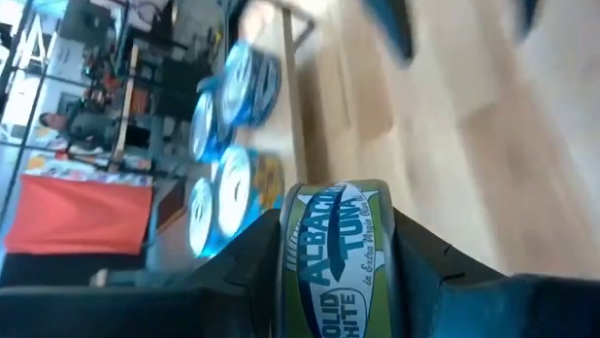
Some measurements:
If you measured straight from pixel [303, 57] to pixel [368, 310] with a ruler, what would you get? Round it. Don't use digits.

Thirty-four centimetres.

Pick the farther one: pixel [303, 57] or the green-labelled tin located at [337, 259].

Pixel [303, 57].

Kindly provide the distance between pixel [322, 290] and pixel [563, 17]. Round it. Don't use digits.

Nineteen centimetres.

Compute the norm of the vector from the green-labelled tin located at [337, 259] to pixel [236, 76]. Round it. Don't use digits.

Twenty-nine centimetres.

Find the distance between pixel [368, 310] and the camera. Round it. Don't use digits.

Seven centimetres.

Next, the distance between pixel [505, 100] and pixel [179, 29]. Round it. Don't use digits.

Four hundred nineteen centimetres.

Between pixel [322, 290] and pixel [563, 17], which is at greater depth?

Pixel [563, 17].

For pixel [236, 76] and pixel [505, 100], which is farther from the camera?

Pixel [236, 76].

